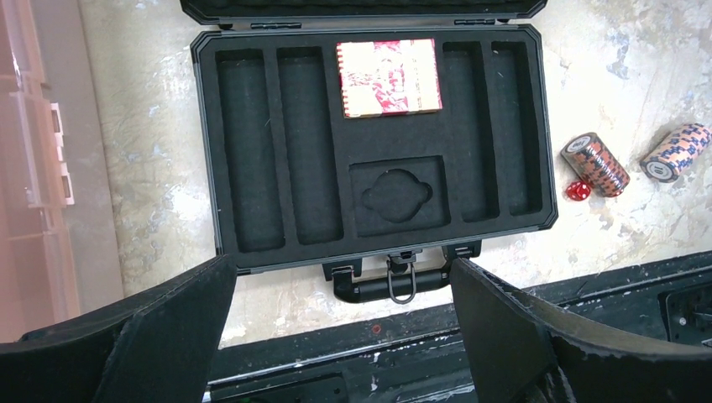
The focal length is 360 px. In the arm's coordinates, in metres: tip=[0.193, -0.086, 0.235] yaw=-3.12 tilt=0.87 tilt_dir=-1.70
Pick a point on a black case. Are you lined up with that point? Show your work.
Black case: at (297, 159)
Going straight down, the gripper lands at: (313, 233)
Gap right in the image ≈ -0.016 m
Gap up in the image ≈ 0.068 m
Image right, in the arm's axes = (cos(yaw), sin(yaw)) = (cos(-3.12), sin(-3.12)) = (-1.000, -0.022)
Image up, in the arm's axes = (-sin(yaw), cos(yaw)) = (0.022, -1.000)
Move = gap right × image right + gap up × image up = -0.016 × (-1.000, -0.022) + 0.068 × (0.022, -1.000) = (0.017, -0.068) m
New position = tip + move = (0.193, -0.086) + (0.017, -0.068) = (0.210, -0.154) m
Distance to move = √(0.017² + (-0.068)²) = 0.070 m
Lined up (within 0.02 m)? 0.070 ≥ 0.02, so no
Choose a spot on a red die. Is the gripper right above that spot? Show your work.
Red die: at (579, 189)
Going straight down, the gripper lands at: (313, 233)
Gap right in the image ≈ 0.310 m
Gap up in the image ≈ 0.047 m
Image right, in the arm's axes = (cos(yaw), sin(yaw)) = (cos(-3.12), sin(-3.12)) = (-1.000, -0.022)
Image up, in the arm's axes = (-sin(yaw), cos(yaw)) = (0.022, -1.000)
Move = gap right × image right + gap up × image up = 0.310 × (-1.000, -0.022) + 0.047 × (0.022, -1.000) = (-0.309, -0.054) m
New position = tip + move = (0.193, -0.086) + (-0.309, -0.054) = (-0.116, -0.140) m
Distance to move = √((-0.309)² + (-0.054)²) = 0.314 m
Lined up (within 0.02 m)? 0.314 ≥ 0.02, so no
